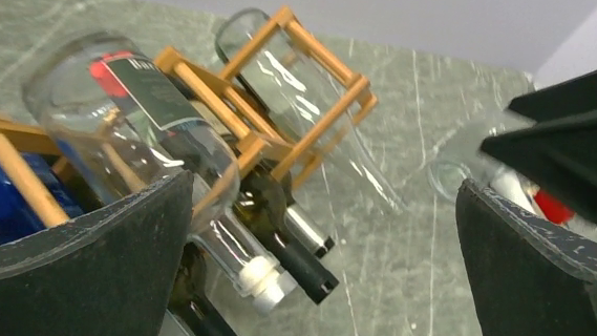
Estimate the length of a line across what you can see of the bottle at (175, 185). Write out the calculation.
Actual size: about 23.1 cm
Opposite edges: (55, 52), (281, 301)
Apparent size = sqrt((281 - 55)^2 + (301 - 52)^2) = 336 px
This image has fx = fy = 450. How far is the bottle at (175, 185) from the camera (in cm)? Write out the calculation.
Depth = focal length * actual size / apparent size = 450 * 23.1 / 336 = 30.9 cm
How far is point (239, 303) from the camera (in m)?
0.53
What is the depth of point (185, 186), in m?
0.14
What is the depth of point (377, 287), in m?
0.61
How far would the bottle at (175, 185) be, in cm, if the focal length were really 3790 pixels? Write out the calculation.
Depth = focal length * actual size / apparent size = 3790 * 23.1 / 336 = 260.6 cm
